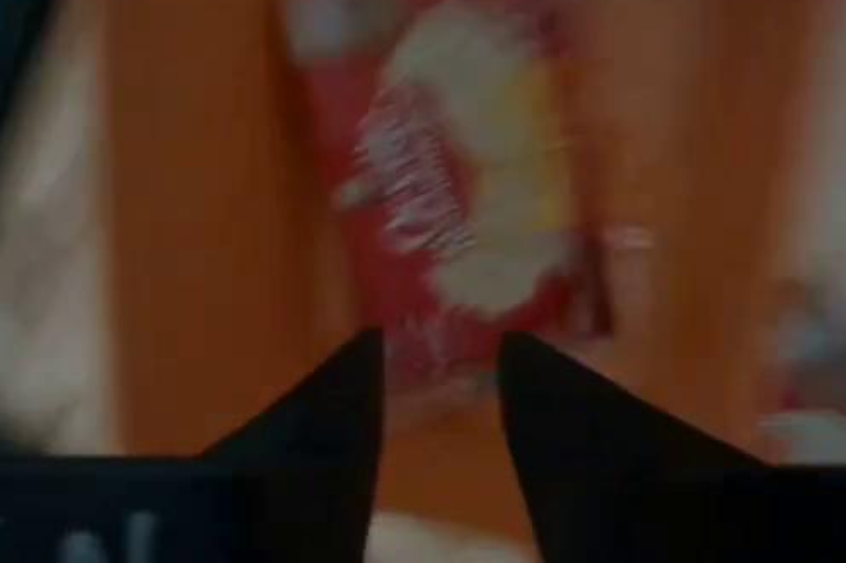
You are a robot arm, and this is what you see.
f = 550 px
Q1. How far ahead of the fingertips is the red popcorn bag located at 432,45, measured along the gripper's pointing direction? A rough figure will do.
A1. 4 in.

